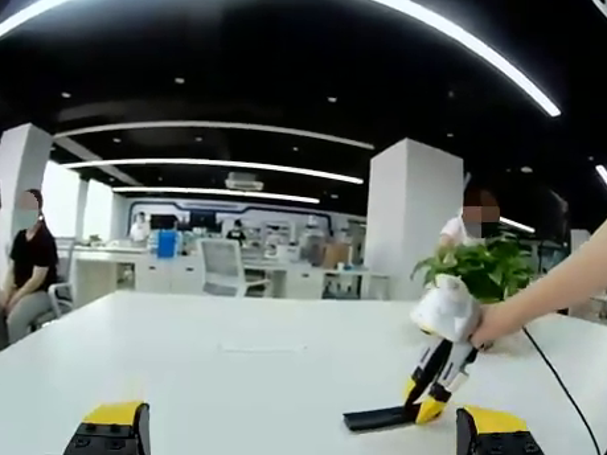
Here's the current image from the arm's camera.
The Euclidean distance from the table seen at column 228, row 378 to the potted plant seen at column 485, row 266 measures 0.7 m.
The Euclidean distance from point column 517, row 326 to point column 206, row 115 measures 3.2 m.
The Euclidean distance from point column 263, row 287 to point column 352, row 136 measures 2.1 m.
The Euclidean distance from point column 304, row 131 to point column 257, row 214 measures 2.0 m.
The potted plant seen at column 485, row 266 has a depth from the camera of 0.6 m.
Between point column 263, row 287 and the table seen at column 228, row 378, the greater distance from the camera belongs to point column 263, row 287.
